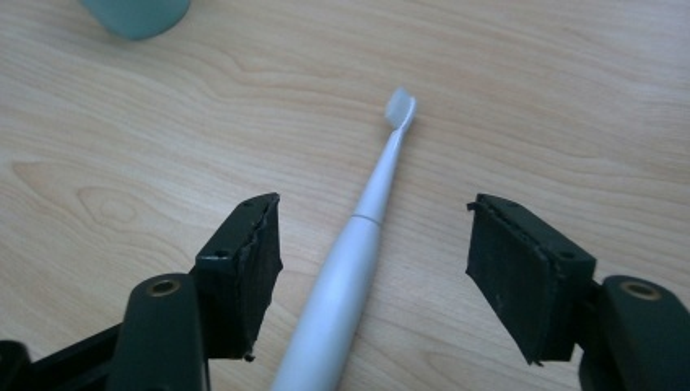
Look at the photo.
Question: Is the point at 90,152 less than 10 cm from the camera?
Answer: no

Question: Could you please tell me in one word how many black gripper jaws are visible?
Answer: Two

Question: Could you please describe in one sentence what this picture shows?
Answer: A white electric toothbrush lies on a light wood-grain surface between two black gripper jaws, with part of a teal object at the top left.

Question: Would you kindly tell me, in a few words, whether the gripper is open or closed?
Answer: It is open.

